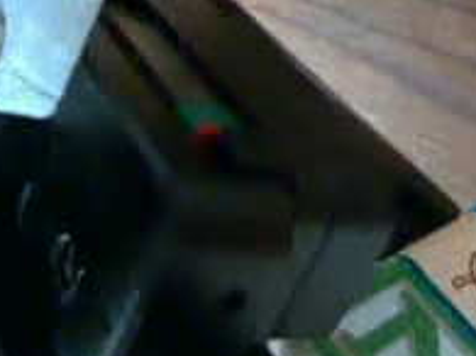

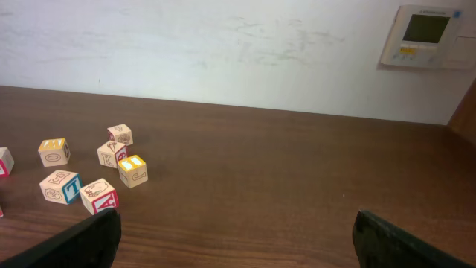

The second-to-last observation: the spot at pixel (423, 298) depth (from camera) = 117 mm
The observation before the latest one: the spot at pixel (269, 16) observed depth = 207 mm
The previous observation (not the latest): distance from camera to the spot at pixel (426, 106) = 180 mm
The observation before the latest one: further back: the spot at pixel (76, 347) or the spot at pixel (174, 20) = the spot at pixel (174, 20)
